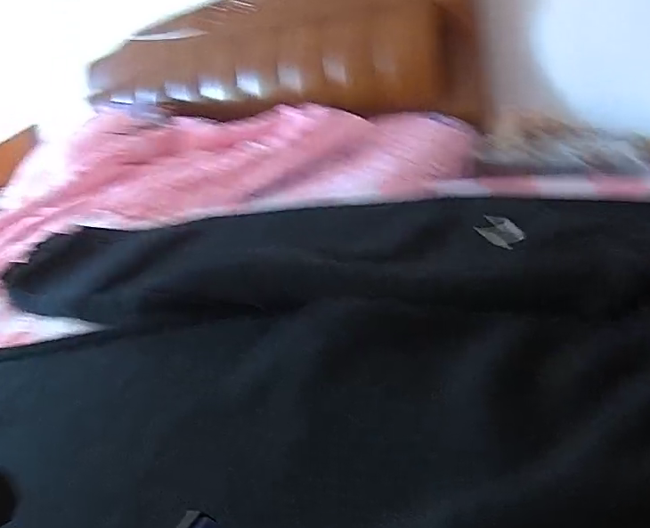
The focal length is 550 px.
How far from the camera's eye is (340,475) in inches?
9.87

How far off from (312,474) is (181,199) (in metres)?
0.994

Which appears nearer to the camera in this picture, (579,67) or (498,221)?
(498,221)

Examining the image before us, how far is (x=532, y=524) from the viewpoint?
0.582 feet

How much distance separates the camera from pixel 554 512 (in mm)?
178

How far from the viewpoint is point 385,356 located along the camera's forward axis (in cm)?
31.6

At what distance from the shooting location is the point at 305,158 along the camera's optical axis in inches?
51.84

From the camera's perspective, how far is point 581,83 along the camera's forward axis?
5.440ft

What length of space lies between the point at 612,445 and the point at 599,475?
19 millimetres

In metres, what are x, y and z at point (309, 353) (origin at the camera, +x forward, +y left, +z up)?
(0.338, 0.010, -0.055)

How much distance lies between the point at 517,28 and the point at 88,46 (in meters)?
2.086

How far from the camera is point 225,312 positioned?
42.5 cm

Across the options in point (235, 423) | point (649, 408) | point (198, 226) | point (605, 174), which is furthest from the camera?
point (605, 174)

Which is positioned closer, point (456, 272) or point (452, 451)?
point (452, 451)

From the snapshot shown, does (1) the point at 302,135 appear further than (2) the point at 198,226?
Yes

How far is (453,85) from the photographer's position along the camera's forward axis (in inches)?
68.67

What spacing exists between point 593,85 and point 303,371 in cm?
172.8

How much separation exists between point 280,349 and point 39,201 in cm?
140.3

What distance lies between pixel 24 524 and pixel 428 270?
1.018 feet

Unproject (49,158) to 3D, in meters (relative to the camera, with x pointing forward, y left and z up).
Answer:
(1.906, 1.061, 0.432)

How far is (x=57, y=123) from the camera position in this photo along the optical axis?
287.8cm

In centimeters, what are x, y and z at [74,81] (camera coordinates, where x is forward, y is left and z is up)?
(268.6, 139.0, 102.1)

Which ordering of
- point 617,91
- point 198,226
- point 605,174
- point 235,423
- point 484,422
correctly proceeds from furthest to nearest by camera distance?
point 617,91 > point 605,174 > point 198,226 > point 235,423 > point 484,422
